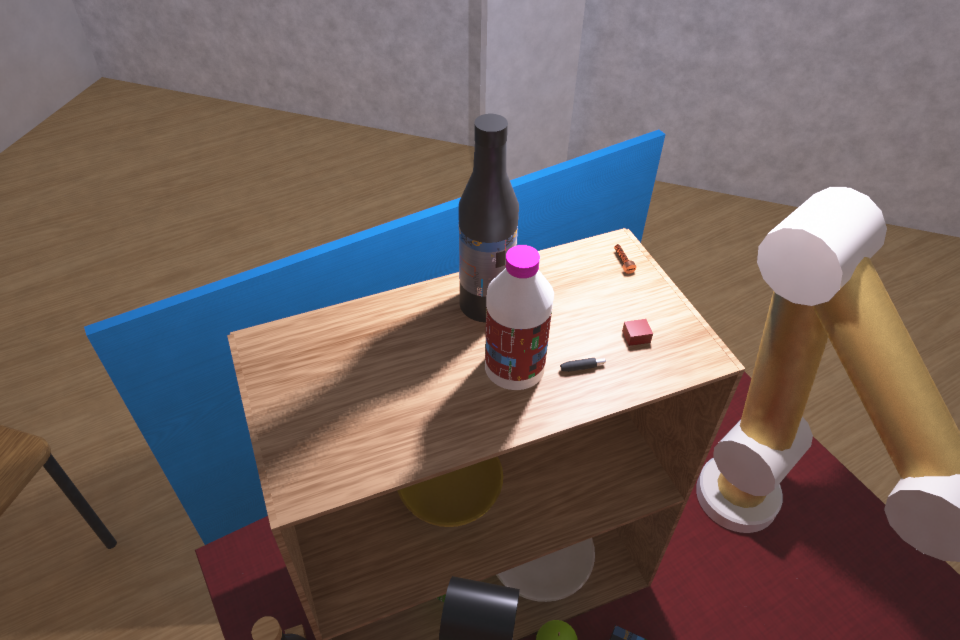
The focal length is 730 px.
Question: Depth to the bottle at (485, 216), please. Use cm. Leave out the unit.
Answer: 70

Question: Tell which is farther away: pixel (930, 130) or the plug at (581, 364).
Answer: pixel (930, 130)

Question: The block at (637, 332) or pixel (958, 174): which one is nearer the camera?
Answer: block at (637, 332)

Question: From the camera, how far is pixel (619, 533) (cm)? Leave out the unit.
Answer: 120

Question: Which is the more distant of pixel (709, 505) and pixel (834, 379)?
Answer: pixel (834, 379)

